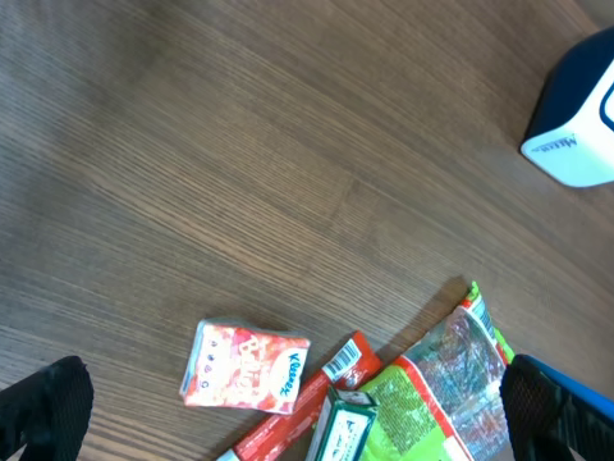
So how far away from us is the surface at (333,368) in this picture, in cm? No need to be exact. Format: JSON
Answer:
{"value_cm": 32}
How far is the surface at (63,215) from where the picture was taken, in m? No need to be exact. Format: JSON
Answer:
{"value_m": 0.25}
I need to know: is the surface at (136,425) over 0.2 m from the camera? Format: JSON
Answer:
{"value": true}
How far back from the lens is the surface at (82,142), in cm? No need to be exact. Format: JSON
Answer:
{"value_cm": 25}
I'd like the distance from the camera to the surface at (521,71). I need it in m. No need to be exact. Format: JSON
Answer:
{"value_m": 0.39}
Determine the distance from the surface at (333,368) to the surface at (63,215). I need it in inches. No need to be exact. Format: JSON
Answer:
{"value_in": 8}
